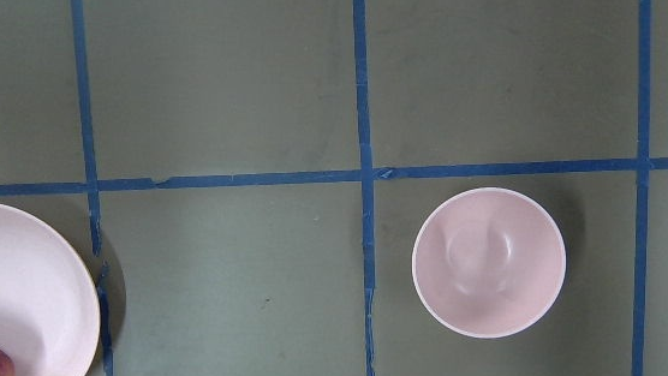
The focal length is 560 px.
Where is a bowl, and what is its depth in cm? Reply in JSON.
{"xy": [488, 252], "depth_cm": 48.3}
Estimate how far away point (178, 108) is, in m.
0.480
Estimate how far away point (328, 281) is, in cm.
49.5
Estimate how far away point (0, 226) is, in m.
0.486
